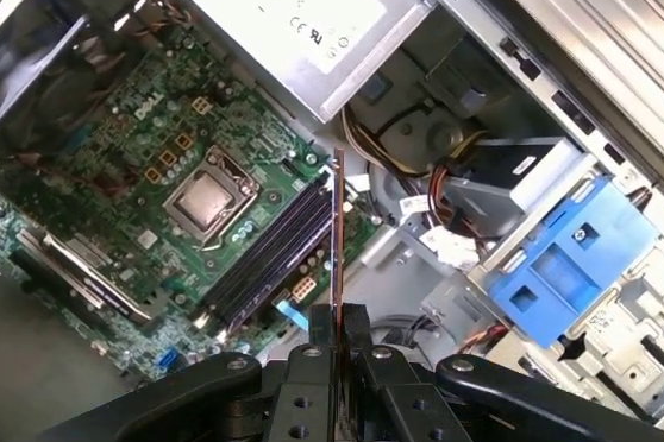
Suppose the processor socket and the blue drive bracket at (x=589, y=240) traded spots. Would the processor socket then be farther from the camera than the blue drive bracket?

no

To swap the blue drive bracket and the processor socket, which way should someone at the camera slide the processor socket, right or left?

right

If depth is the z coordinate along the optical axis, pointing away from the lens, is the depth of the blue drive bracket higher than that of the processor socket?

no

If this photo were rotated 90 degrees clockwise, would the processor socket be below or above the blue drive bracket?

above

